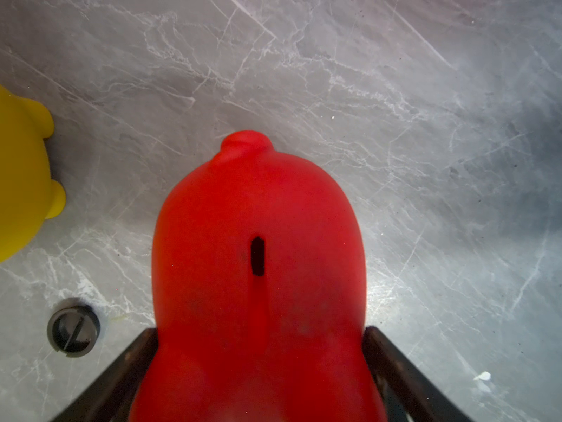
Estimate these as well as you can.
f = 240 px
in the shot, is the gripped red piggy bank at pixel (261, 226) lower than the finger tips No.
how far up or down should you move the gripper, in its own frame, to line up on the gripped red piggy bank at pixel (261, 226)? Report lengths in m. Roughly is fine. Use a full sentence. For the arm to point straight at the gripped red piggy bank at pixel (261, 226), its up/down shift in the gripper frame is 0.05 meters up.
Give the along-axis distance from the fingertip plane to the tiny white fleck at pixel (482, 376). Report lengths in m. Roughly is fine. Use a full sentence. The forward distance from the fingertips along the approach axis to the tiny white fleck at pixel (482, 376) is 0.05 meters.
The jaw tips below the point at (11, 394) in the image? No.
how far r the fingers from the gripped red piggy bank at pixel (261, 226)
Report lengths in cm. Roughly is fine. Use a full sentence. Measured from the fingertips, the gripped red piggy bank at pixel (261, 226) is 5 centimeters away.
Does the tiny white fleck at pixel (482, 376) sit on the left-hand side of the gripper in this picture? no
